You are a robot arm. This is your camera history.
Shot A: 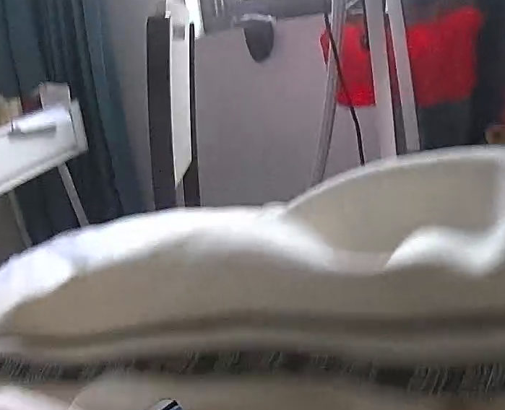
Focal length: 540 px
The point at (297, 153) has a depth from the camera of 157 cm.
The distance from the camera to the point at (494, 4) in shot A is 121 cm.
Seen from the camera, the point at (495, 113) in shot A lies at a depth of 127 cm.
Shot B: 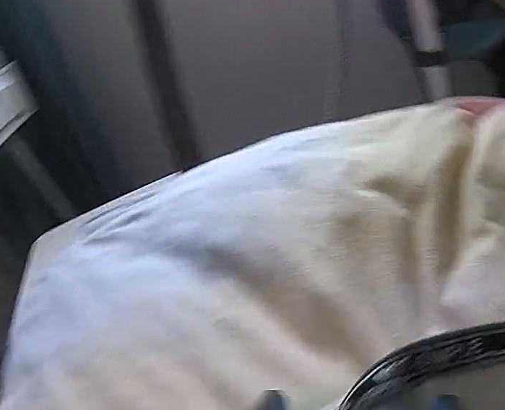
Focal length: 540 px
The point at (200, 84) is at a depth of 147 cm.
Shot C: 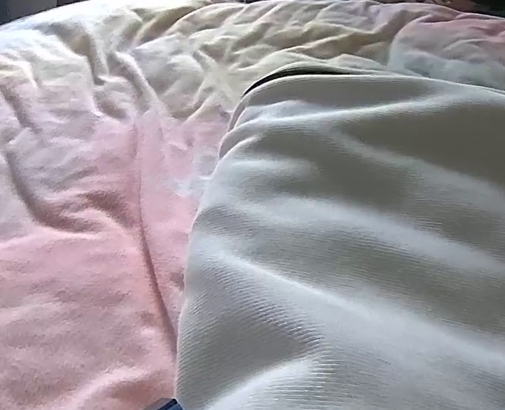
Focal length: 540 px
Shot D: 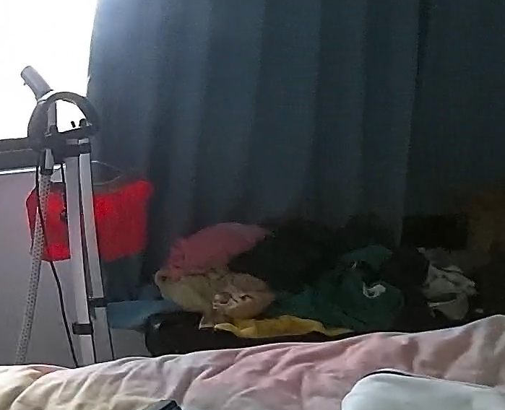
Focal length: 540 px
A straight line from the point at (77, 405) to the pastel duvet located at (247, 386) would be 24 cm long.
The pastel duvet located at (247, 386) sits 70 cm from the camera.
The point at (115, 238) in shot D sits 140 cm from the camera.
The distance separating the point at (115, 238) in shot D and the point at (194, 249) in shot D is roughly 30 cm.
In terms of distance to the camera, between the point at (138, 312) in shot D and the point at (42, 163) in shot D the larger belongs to the point at (138, 312) in shot D.
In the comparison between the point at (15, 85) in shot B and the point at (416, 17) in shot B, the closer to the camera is the point at (416, 17) in shot B.
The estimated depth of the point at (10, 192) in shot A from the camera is 179 cm.
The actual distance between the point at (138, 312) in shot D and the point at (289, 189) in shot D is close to 66 cm.
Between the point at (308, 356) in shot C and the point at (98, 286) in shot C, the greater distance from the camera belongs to the point at (98, 286) in shot C.
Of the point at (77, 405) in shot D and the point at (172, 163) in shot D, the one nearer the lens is the point at (77, 405) in shot D.
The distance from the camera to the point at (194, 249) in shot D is 162 cm.
